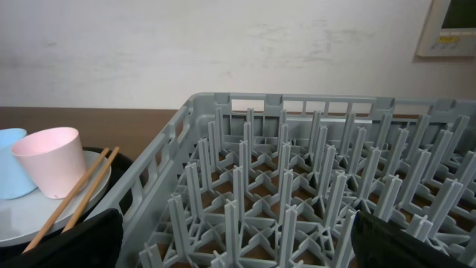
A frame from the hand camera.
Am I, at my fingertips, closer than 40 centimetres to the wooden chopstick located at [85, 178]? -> yes
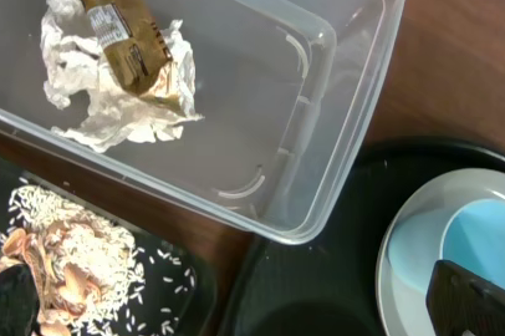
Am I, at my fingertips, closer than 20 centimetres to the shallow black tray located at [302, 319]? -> no
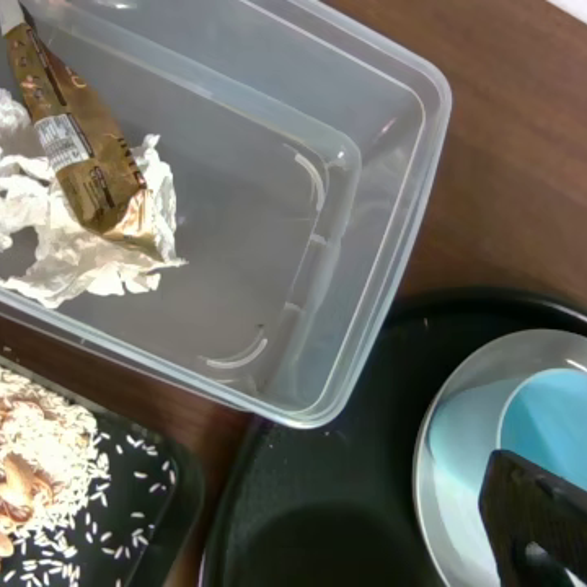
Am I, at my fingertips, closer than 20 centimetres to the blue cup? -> no
